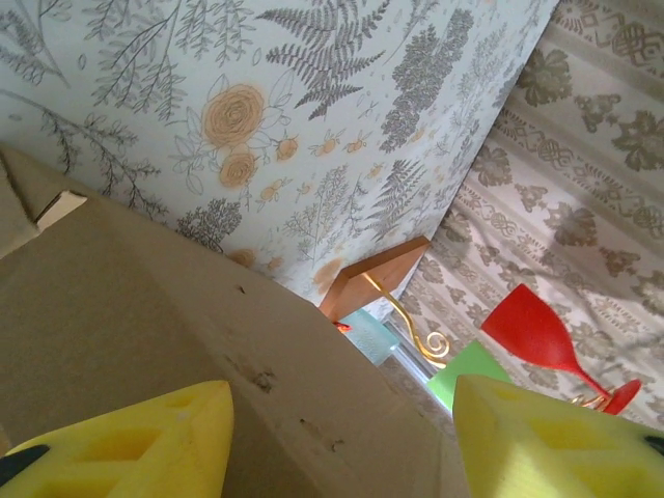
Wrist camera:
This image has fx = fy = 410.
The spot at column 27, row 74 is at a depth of 15 cm.
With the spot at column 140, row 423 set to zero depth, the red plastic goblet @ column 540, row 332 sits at 42 cm.
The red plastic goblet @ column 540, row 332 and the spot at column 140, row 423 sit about 51 cm from each other.
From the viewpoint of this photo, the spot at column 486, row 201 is 63 cm away.
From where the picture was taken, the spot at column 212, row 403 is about 8 cm away.
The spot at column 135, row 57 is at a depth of 17 cm.
